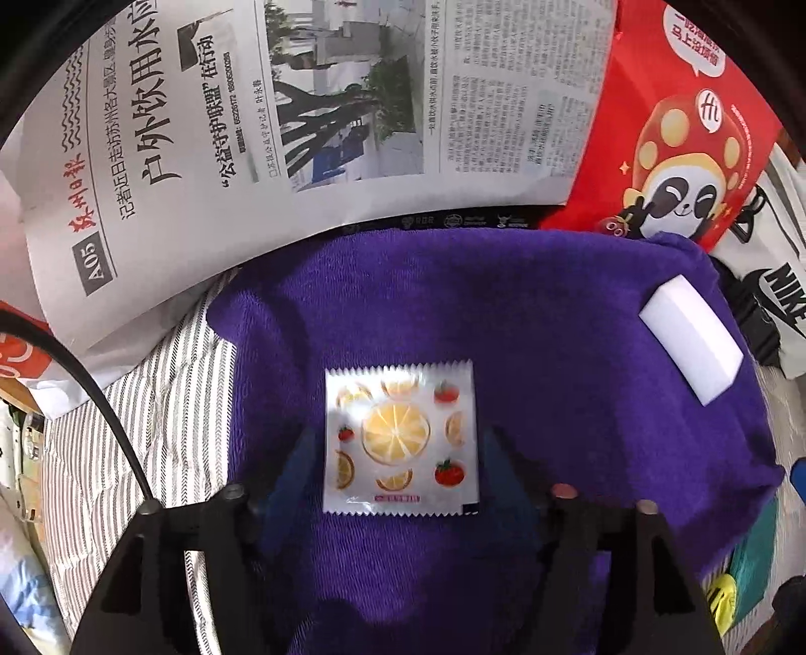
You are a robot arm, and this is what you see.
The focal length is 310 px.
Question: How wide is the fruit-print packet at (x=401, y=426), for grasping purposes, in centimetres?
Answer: 6.6cm.

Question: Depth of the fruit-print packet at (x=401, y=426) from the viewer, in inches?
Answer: 5.2in.

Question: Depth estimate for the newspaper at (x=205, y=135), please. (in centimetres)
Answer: 8.1cm.

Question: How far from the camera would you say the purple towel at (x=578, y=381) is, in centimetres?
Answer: 14.4cm.

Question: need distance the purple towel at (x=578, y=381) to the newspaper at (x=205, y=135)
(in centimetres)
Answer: 20.8cm.

